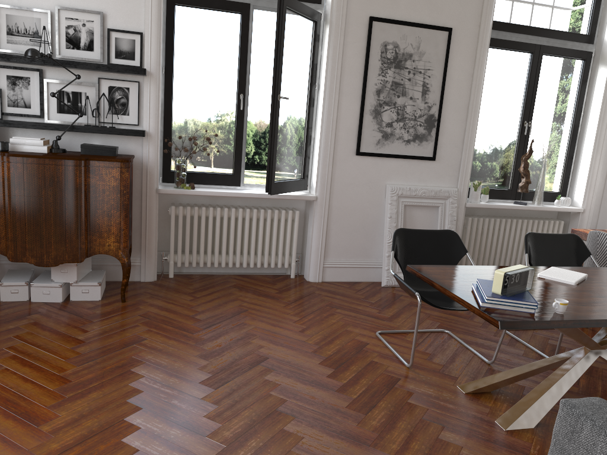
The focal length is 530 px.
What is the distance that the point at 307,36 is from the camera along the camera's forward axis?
5.05 m

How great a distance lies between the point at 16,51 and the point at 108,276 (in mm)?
2076

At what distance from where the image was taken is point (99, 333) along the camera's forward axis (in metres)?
3.80

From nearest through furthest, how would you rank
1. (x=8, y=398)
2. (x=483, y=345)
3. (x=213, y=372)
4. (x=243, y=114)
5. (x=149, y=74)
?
(x=8, y=398) → (x=213, y=372) → (x=483, y=345) → (x=149, y=74) → (x=243, y=114)

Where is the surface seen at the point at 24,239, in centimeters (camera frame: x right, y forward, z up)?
(-216, 407, 0)

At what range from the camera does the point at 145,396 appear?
9.83 ft

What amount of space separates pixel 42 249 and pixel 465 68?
434cm

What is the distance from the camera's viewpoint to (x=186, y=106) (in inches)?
200

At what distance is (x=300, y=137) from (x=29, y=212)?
254cm

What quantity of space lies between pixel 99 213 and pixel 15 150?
0.81m

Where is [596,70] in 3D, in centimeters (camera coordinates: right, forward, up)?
(336, 602, 193)

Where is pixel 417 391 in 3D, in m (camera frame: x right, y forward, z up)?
(0.72, 3.32, -0.96)

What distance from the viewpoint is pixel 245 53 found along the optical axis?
509 centimetres

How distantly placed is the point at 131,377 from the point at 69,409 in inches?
17.4

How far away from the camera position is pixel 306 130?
210 inches

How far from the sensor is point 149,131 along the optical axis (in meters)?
4.76

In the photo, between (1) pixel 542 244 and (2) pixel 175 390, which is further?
(1) pixel 542 244

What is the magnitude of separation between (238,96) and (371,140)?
1.39 m

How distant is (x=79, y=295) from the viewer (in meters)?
4.40

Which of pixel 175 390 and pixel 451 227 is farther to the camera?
pixel 451 227

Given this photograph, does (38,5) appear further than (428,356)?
Yes

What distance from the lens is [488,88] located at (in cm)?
583

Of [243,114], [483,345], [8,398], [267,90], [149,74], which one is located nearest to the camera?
[8,398]
